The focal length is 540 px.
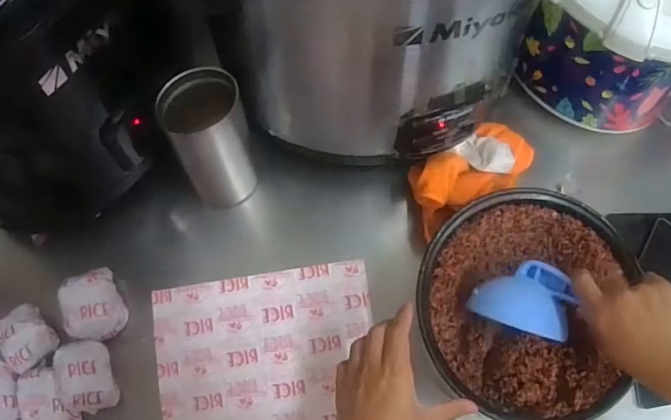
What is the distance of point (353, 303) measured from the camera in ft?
1.949

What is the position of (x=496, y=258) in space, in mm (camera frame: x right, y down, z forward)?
(167, 48, 542)

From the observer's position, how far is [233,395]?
0.554 meters

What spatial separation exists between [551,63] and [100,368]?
62.7 centimetres

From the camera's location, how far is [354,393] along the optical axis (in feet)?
1.349

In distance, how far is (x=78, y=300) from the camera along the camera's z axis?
1.808ft

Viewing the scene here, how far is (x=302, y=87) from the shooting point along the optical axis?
0.588 meters

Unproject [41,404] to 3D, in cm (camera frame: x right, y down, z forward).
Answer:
(-33.7, 19.3, 50.7)

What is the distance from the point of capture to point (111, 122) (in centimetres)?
52.9

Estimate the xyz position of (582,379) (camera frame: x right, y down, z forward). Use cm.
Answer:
(22.9, 15.4, 44.5)

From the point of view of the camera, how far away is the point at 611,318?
0.377 m

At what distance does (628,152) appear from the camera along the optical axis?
697 millimetres

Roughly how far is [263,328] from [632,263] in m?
0.402

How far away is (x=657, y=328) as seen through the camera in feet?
1.166
